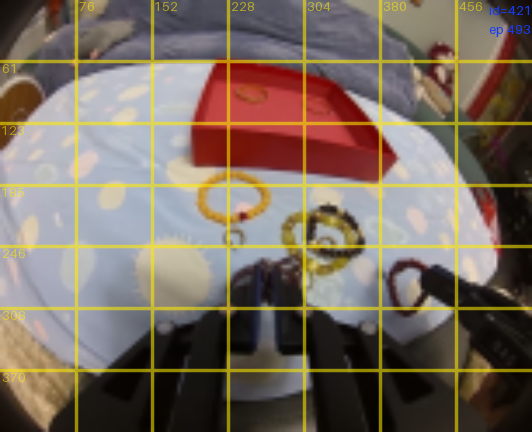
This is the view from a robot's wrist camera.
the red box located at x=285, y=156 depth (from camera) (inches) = 7.9
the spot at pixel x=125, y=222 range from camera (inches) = 5.9
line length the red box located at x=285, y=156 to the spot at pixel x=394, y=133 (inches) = 14.3
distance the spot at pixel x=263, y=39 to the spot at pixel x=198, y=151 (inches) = 40.6
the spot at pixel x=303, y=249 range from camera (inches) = 7.0
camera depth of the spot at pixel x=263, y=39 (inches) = 30.1
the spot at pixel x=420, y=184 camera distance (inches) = 11.6
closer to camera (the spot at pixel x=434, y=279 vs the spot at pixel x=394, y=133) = spot at pixel x=434, y=279
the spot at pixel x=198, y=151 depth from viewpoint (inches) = 7.2
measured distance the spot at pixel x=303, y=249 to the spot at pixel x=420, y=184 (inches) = 11.5
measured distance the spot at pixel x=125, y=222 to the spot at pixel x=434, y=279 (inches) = 10.0
